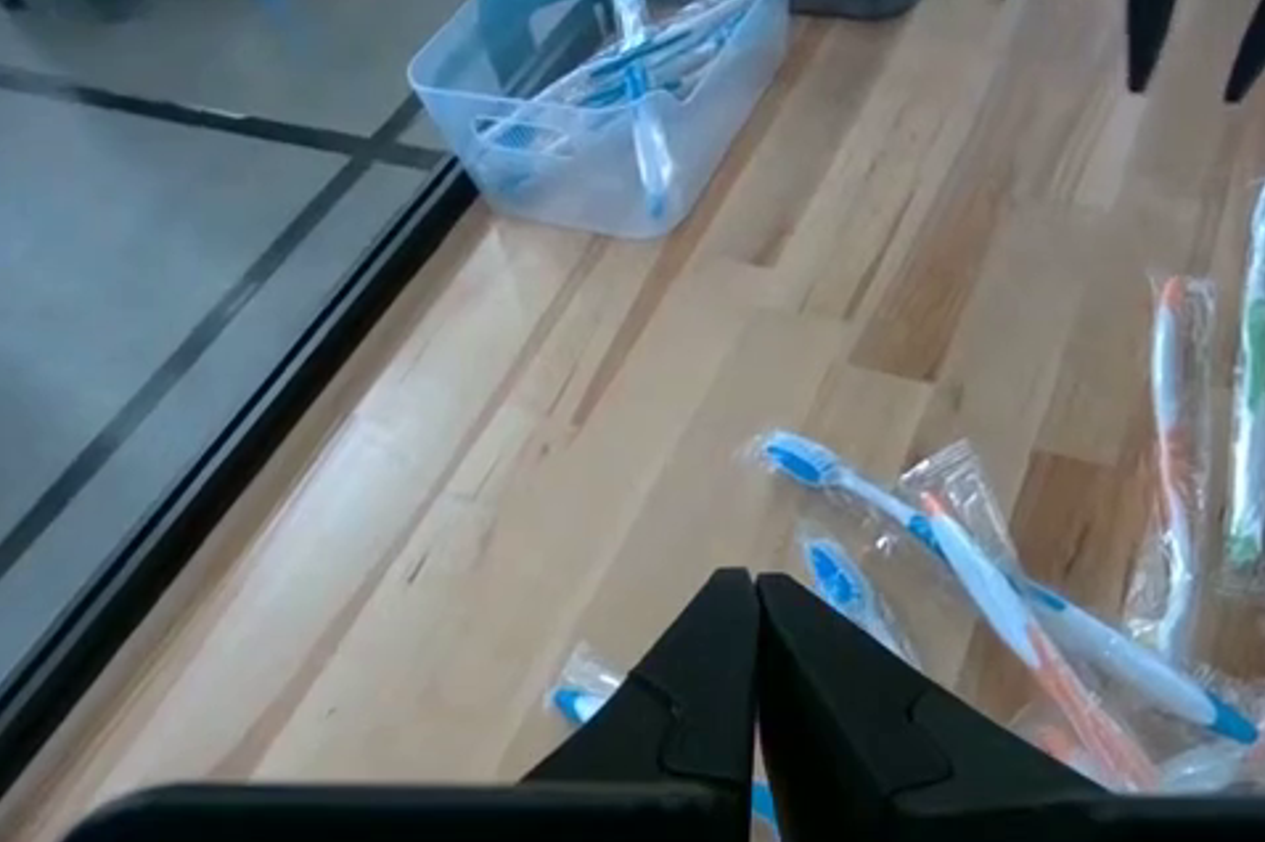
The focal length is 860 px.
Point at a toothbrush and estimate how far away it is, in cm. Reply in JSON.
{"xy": [853, 589], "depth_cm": 29.8}
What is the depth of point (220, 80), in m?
2.505
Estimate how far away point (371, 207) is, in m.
1.994
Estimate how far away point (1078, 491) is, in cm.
31.4
